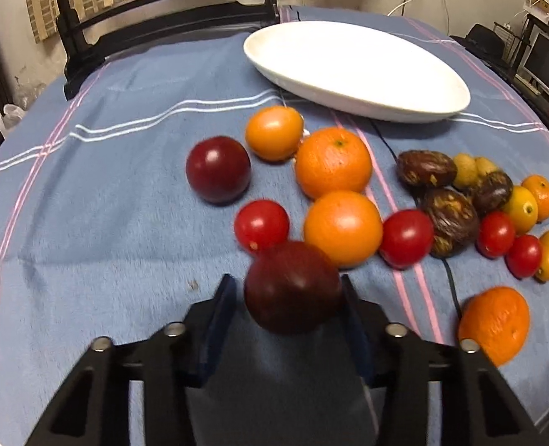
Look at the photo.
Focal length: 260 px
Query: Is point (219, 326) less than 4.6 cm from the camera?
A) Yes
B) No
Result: B
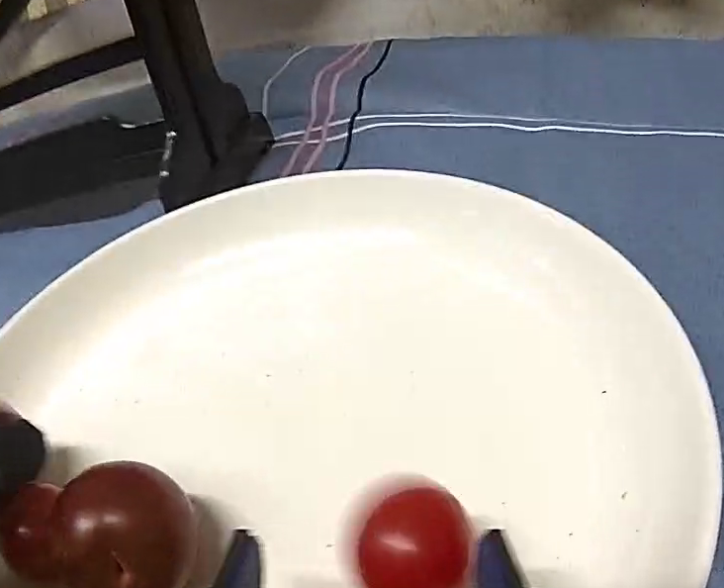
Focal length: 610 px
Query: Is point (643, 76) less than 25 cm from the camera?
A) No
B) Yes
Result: A
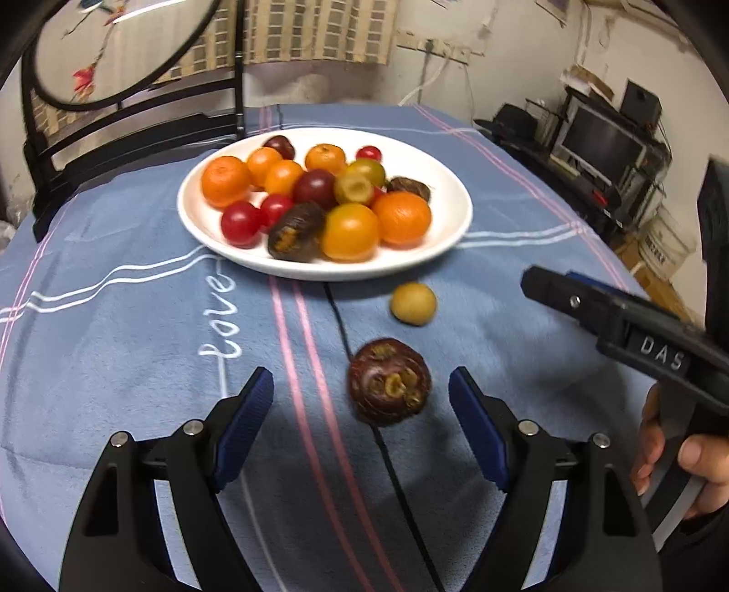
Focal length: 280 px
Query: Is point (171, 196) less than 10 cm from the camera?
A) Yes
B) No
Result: B
